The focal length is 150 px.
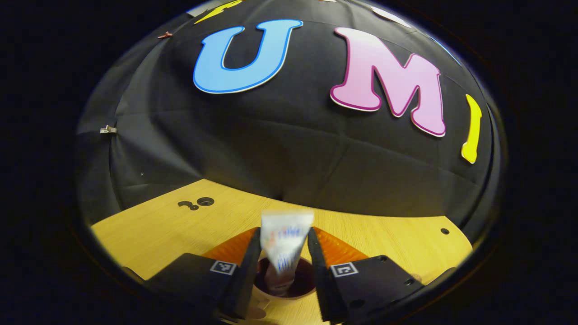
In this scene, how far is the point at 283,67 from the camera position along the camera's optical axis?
0.26 metres

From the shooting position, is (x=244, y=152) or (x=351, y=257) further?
(x=244, y=152)

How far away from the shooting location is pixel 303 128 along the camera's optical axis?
31.9 cm

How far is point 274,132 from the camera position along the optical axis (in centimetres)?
33.8

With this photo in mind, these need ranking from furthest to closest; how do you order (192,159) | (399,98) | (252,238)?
(192,159), (399,98), (252,238)

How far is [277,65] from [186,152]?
0.44m

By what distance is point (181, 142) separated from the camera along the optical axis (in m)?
0.41

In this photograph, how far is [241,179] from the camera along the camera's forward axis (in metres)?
0.44

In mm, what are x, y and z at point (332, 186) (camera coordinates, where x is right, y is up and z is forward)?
(118, -64, 374)

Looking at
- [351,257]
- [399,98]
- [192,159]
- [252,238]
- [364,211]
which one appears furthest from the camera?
[192,159]

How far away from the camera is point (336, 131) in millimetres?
305

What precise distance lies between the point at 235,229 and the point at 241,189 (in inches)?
7.95

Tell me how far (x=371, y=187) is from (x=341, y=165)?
0.391ft

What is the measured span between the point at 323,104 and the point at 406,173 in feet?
0.99

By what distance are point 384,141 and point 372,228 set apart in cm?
26.3

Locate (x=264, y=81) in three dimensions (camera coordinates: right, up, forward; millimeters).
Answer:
(-56, 222, 278)

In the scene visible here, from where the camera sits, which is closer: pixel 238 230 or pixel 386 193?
pixel 238 230

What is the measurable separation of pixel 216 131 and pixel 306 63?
1.040 ft

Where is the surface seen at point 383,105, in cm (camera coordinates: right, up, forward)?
(21.7, 15.6, 25.2)

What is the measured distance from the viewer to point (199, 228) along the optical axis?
0.25 metres

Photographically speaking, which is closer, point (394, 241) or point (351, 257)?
point (351, 257)

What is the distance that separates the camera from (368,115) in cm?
27.0

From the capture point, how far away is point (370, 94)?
0.25 metres
